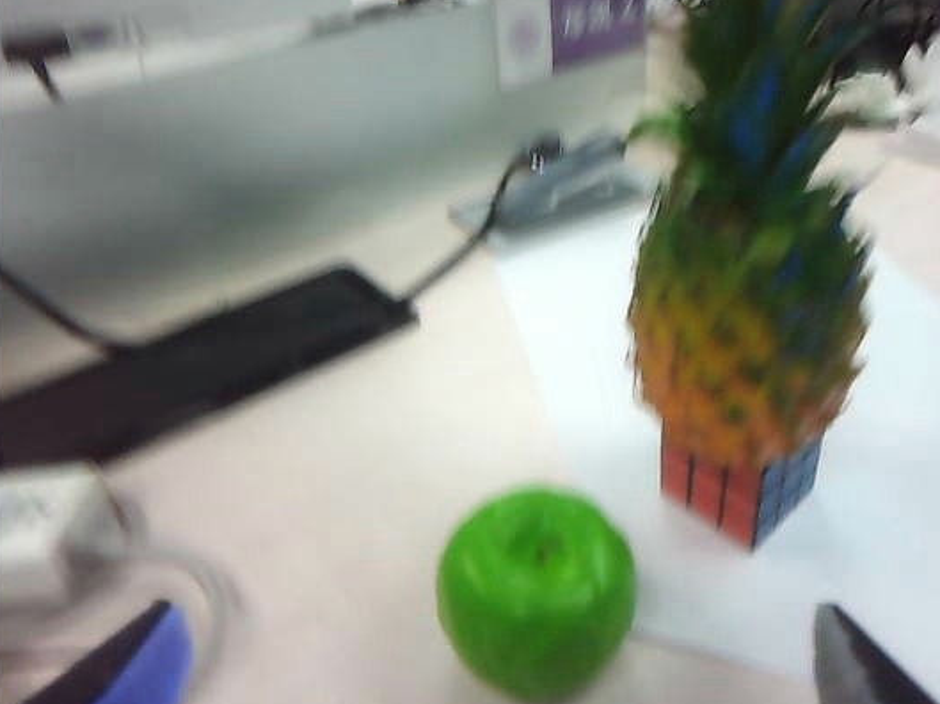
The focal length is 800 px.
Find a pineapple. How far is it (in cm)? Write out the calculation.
Position in the image: (745, 308)
Edges: (647, 221), (844, 225)
Size in the image = √((844 - 647)² + (225 - 221)²) = 197 px
True size ≈ 7.6 cm
Distance = focal length · true size / size in the image = 800 · 7.6 / 197 = 30.9 cm
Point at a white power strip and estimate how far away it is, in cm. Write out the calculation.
Position in the image: (54, 512)
Edges: (51, 466), (61, 606)
Size in the image = √((61 - 51)² + (606 - 466)²) = 140 px
True size ≈ 6.6 cm
Distance = focal length · true size / size in the image = 800 · 6.6 / 140 = 37.7 cm
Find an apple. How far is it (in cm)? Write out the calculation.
Position in the image: (535, 584)
Edges: (466, 663), (607, 521)
Size in the image = √((607 - 466)² + (663 - 521)²) = 200 px
True size ≈ 7.4 cm
Distance = focal length · true size / size in the image = 800 · 7.4 / 200 = 29.6 cm
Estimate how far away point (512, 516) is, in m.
0.324
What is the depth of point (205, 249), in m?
0.600
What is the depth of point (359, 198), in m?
0.665
